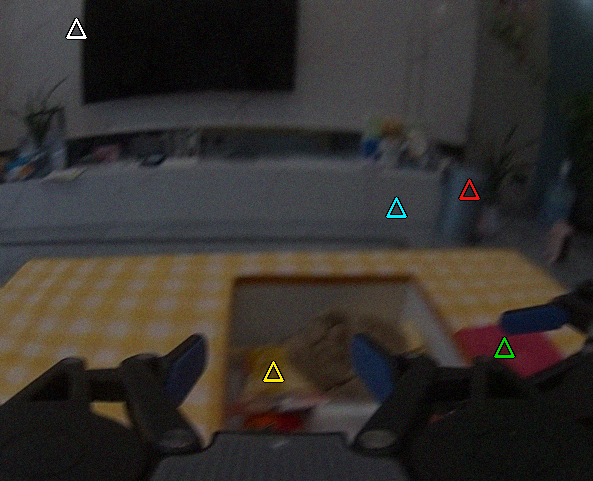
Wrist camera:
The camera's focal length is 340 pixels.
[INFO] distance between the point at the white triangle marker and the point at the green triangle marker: 229 cm.
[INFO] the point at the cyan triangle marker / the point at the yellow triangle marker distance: 171 cm.
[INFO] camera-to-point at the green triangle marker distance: 28 cm.
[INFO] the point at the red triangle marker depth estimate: 166 cm.
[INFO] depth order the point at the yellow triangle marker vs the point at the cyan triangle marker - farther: The point at the cyan triangle marker.
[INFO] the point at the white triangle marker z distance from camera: 138 cm.
